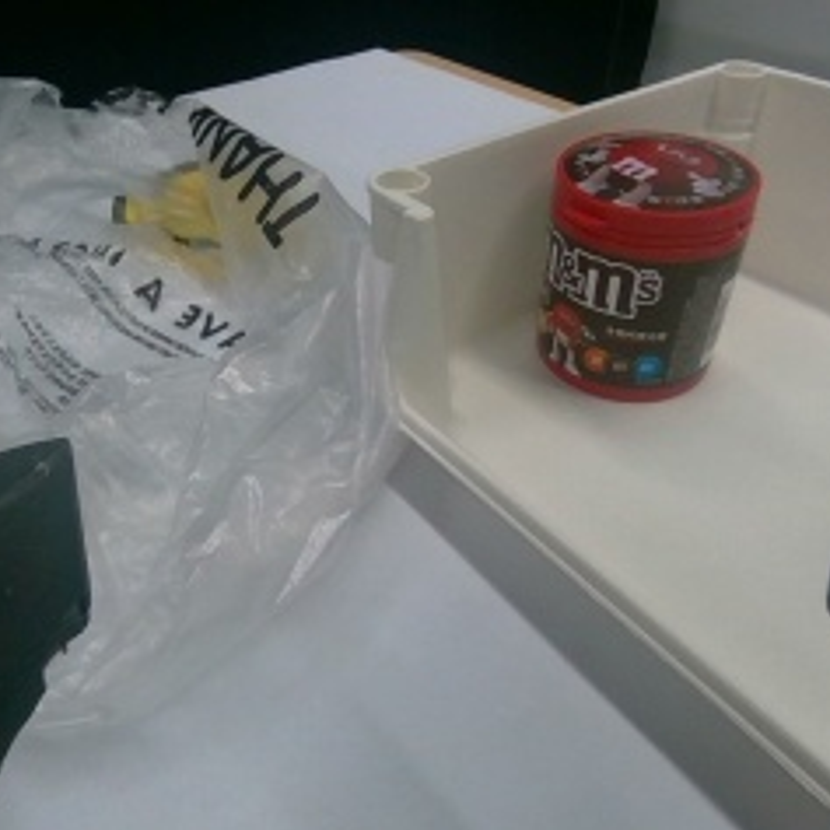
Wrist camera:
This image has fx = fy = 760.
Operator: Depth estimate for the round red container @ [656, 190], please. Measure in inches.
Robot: about 9.0in
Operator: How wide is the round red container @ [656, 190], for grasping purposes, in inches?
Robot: about 2.2in
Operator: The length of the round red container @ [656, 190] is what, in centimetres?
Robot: about 9.0cm
